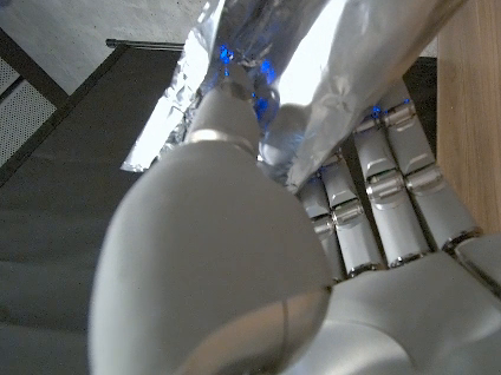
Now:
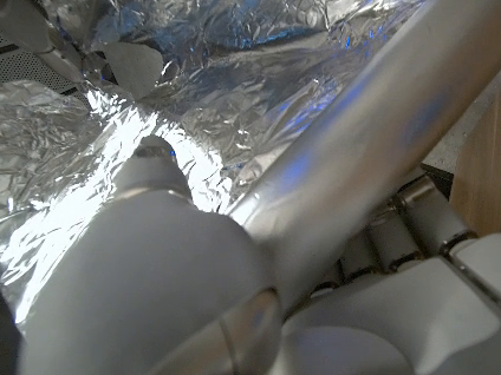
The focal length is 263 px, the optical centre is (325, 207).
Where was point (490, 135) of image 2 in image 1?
out of view
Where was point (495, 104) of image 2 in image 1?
out of view
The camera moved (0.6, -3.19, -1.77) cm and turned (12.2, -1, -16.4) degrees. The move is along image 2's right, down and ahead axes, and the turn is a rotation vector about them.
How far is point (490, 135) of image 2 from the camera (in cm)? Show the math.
Same point in image 1: out of view, so can't triangulate
Depth ≈ 54.8 cm
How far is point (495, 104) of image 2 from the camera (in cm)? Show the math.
Same point in image 1: out of view, so can't triangulate
Depth ≈ 60.5 cm
